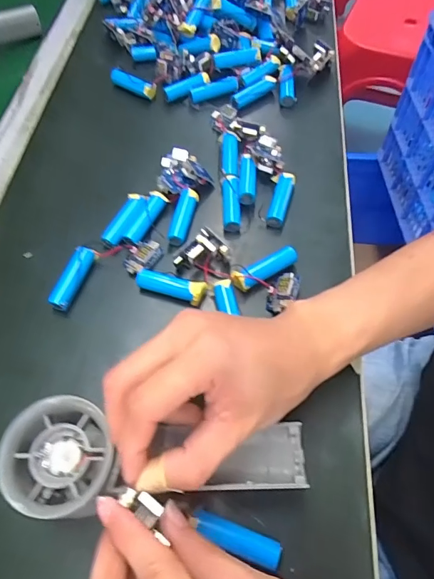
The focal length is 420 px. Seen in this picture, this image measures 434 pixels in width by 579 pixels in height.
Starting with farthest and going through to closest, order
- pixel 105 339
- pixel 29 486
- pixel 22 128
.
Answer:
pixel 22 128 → pixel 105 339 → pixel 29 486

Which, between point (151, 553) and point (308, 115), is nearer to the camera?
point (151, 553)

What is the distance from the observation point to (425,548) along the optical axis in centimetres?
35.1

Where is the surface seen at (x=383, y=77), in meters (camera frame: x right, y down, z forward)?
(0.374, -0.478, 0.932)

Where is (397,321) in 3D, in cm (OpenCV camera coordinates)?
(11.4, 2.0, 26.8)

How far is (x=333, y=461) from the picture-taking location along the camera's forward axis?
0.266 meters

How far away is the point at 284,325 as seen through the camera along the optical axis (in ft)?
0.821

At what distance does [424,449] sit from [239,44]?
0.435m

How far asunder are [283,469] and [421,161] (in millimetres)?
712

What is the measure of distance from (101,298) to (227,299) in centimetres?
10.1

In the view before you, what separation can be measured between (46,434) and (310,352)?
15.0 cm

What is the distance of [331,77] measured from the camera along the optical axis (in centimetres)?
43.5

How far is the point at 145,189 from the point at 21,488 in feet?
0.905

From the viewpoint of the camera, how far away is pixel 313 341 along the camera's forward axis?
0.804ft

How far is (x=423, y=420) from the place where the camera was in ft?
1.358

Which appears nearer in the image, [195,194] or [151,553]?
[151,553]

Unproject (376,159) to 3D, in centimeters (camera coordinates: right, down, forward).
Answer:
(35.2, -28.7, 92.2)

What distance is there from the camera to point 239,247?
342mm

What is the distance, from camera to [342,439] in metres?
0.274

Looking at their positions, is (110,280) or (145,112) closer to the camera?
(110,280)

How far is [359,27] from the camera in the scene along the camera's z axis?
93.6cm

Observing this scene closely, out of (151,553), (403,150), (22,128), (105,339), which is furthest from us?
(403,150)

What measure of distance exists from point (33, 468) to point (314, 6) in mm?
537
